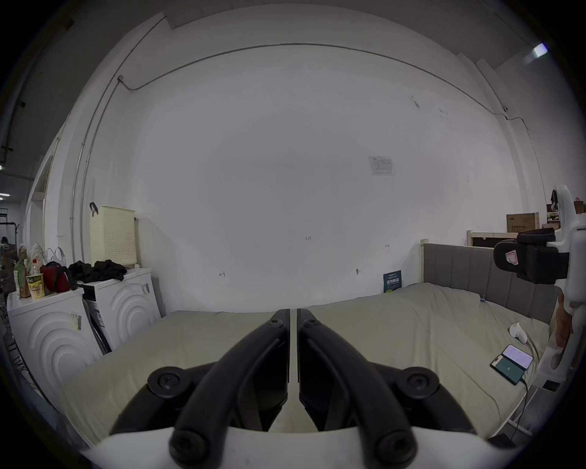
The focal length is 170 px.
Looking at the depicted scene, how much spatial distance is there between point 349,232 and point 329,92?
1.29 meters

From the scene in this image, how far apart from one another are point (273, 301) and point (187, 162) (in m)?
1.28

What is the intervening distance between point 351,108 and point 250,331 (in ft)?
6.04

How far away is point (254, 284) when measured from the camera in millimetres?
1183

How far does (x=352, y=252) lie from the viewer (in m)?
1.21

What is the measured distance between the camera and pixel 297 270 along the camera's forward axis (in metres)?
1.19

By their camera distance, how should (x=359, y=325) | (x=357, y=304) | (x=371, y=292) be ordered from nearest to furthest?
(x=359, y=325) < (x=357, y=304) < (x=371, y=292)

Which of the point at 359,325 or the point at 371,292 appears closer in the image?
the point at 359,325

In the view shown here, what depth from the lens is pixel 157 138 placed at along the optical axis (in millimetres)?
1149

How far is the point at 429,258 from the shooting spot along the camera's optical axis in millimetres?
1060

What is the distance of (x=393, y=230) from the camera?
1.22m

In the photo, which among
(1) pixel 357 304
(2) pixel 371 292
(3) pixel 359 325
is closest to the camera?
(3) pixel 359 325

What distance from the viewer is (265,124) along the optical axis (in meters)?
1.18

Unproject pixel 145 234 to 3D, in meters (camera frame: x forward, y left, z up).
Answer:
(1.157, 1.294, 0.005)

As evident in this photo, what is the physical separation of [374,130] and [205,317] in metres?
1.97

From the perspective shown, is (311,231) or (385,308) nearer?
(385,308)

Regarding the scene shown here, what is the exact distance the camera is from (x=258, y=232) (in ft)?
3.89

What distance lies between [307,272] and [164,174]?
1424 mm

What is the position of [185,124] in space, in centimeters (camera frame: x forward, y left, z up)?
(116.0, 97.7, 100.0)

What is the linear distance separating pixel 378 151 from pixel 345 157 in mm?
309

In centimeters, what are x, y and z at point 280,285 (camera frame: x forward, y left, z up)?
(118.8, 8.6, -35.4)

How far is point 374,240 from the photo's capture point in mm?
1216

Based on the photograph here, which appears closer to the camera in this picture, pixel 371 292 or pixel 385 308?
pixel 385 308
